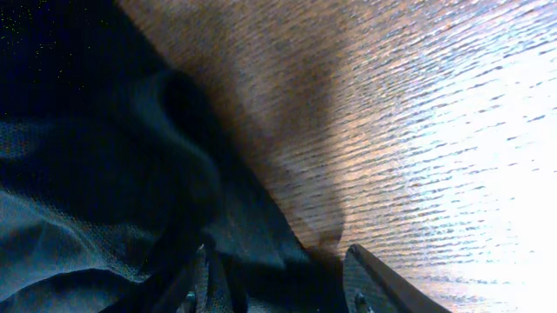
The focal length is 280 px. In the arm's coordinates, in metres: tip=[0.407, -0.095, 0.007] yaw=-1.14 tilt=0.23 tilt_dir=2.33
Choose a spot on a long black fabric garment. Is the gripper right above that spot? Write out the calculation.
Long black fabric garment: pixel (130, 187)
Spot straight below the gripper: (284, 228)
Gap right in the picture ~ -0.054 m
Gap up in the picture ~ 0.017 m
Picture right, in the arm's axes = (cos(yaw), sin(yaw)) = (cos(-1.14), sin(-1.14)) = (0.418, -0.909)
Picture up, in the arm's axes = (-sin(yaw), cos(yaw)) = (0.909, 0.418)
Move = gap right * picture right + gap up * picture up = -0.054 * (0.418, -0.909) + 0.017 * (0.909, 0.418) = (-0.007, 0.056) m
Goal = tip + move = (0.407, -0.095) + (-0.007, 0.056) = (0.400, -0.039) m
Length of the move = sqrt((-0.007)**2 + 0.056**2) = 0.056 m
Lined up (within 0.02 m)? 0.056 >= 0.02, so no
